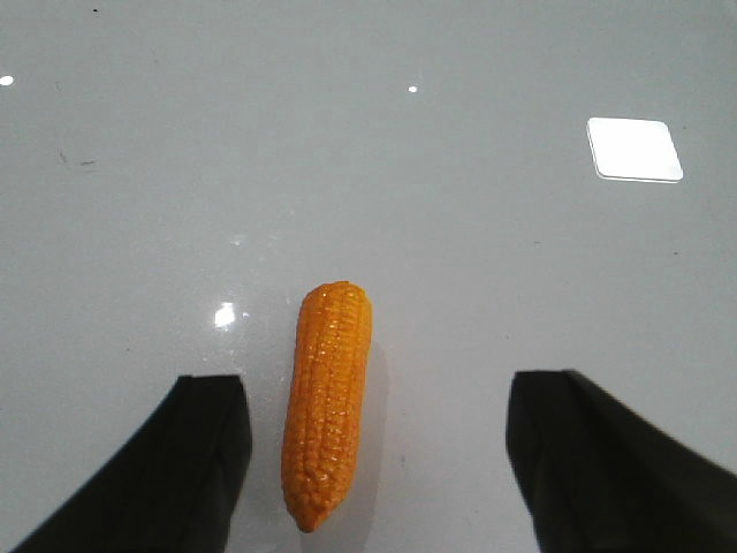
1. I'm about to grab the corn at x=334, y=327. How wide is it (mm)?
It's about 39 mm across.
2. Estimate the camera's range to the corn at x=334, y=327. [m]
Approximately 0.319 m.
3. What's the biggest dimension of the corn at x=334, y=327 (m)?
It's 0.134 m long.
